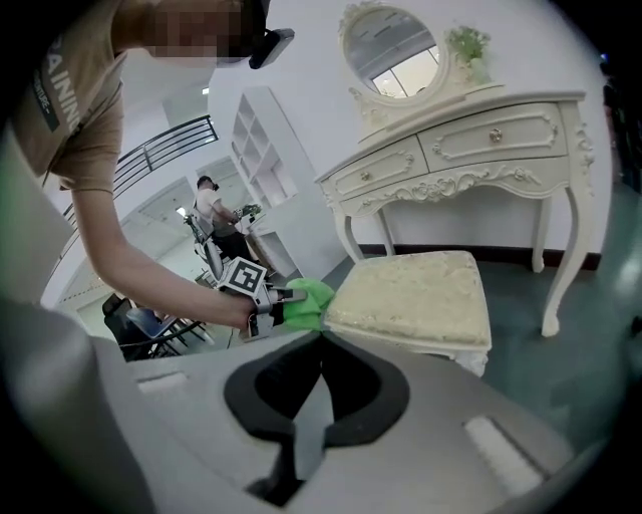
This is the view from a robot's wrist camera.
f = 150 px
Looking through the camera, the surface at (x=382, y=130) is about 57.6 centimetres away.
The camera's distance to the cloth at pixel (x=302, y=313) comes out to 35.8 centimetres.
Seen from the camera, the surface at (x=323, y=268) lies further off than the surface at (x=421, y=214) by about 59.4 centimetres.
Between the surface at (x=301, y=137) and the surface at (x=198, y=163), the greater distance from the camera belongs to the surface at (x=198, y=163).
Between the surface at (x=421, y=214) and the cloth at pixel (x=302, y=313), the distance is 93.1 centimetres.
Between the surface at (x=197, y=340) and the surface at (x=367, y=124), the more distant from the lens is the surface at (x=197, y=340).
